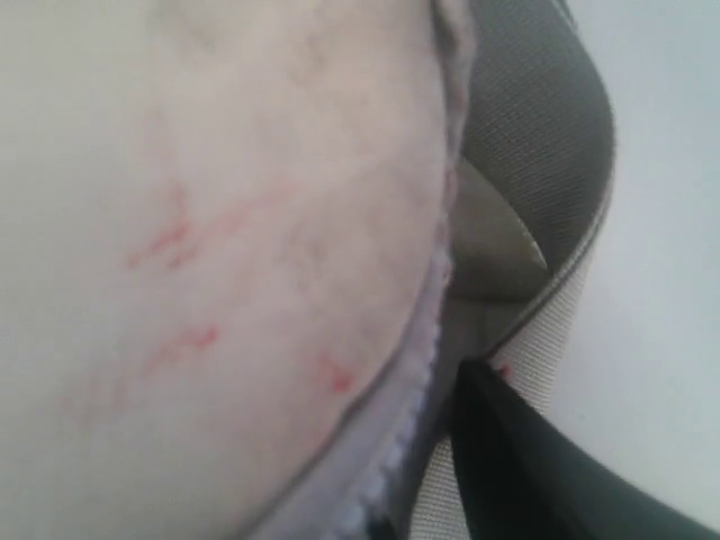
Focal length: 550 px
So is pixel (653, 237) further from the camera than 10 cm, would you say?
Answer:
Yes.
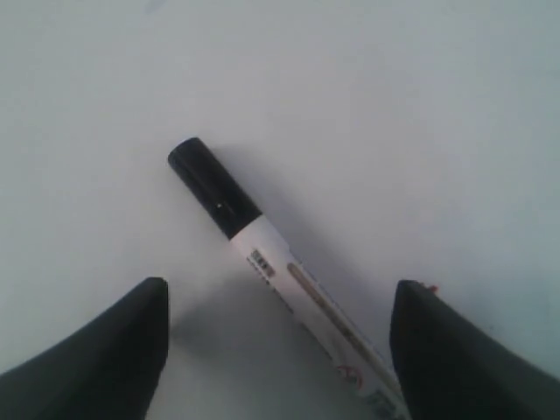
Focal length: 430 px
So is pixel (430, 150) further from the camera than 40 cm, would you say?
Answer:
No.
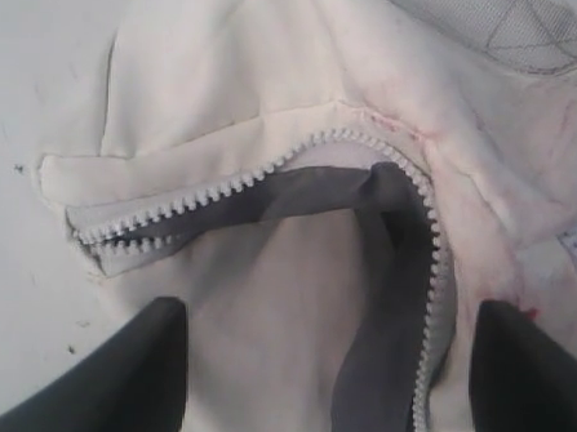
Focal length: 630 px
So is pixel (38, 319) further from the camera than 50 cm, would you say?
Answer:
No.
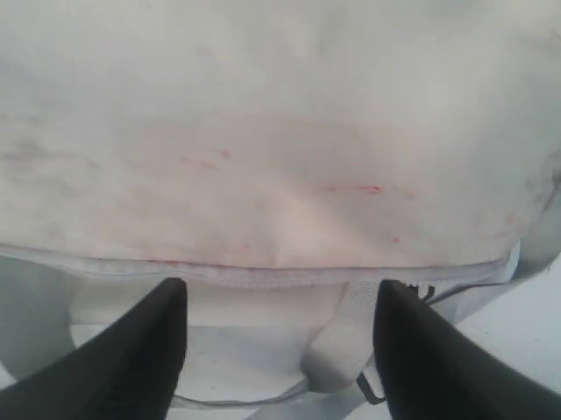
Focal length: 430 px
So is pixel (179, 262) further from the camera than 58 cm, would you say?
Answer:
No.
